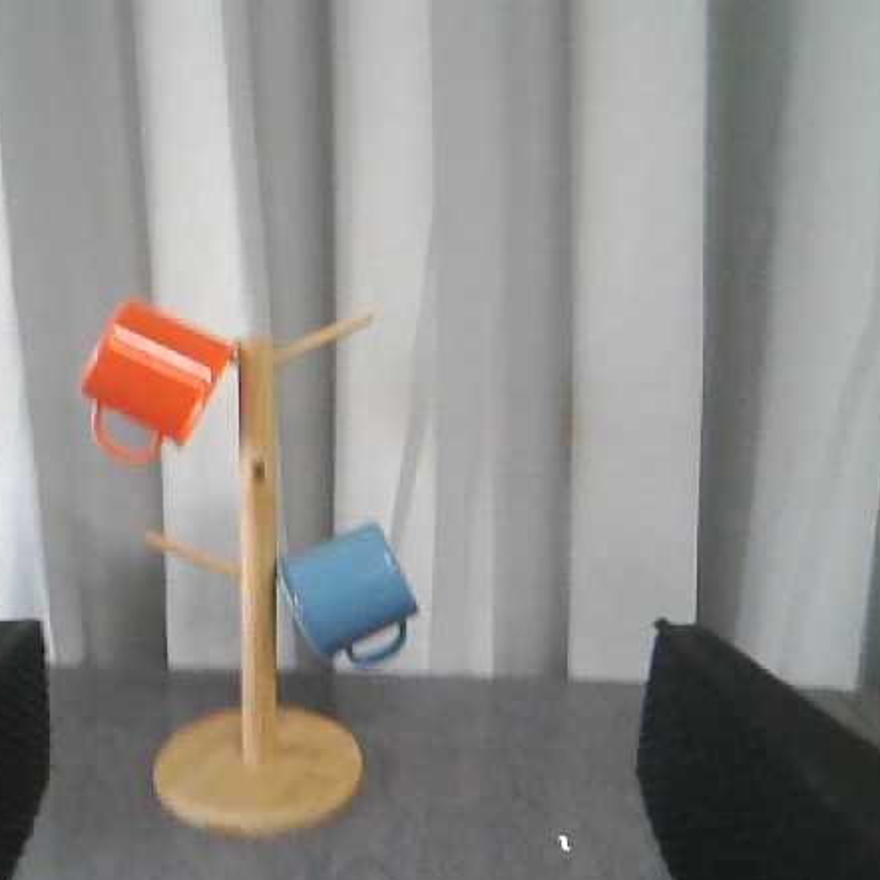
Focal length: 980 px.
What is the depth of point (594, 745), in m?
0.68
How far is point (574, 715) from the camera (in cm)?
71.9
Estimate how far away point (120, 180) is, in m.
0.70
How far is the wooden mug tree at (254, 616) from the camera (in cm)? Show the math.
Real span ≈ 29.2 cm
Edge pixels: (251, 833), (260, 339)
Apparent span = sqrt((260 - 251)^2 + (833 - 339)^2) = 494 px
Depth = focal length * real span / apparent span = 980 * 29.2 / 494 = 57.9 cm
